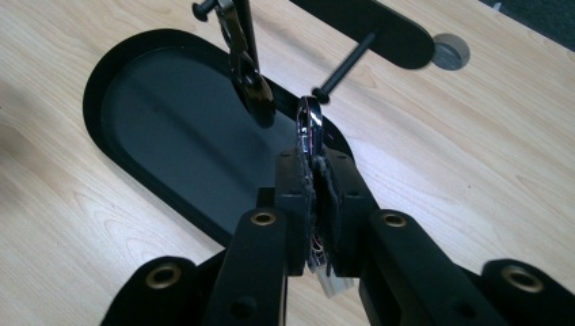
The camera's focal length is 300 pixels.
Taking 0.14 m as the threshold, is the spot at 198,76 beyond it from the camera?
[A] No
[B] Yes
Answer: B
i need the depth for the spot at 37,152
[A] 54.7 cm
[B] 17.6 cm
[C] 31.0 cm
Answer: C
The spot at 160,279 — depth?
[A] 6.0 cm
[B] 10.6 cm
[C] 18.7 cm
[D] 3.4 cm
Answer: A
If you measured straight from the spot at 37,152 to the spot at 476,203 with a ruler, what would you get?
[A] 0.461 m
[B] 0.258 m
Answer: A
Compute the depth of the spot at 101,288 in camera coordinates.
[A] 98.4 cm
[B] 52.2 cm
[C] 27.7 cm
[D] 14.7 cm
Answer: C
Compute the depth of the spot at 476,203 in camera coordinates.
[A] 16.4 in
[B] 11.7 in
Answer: B
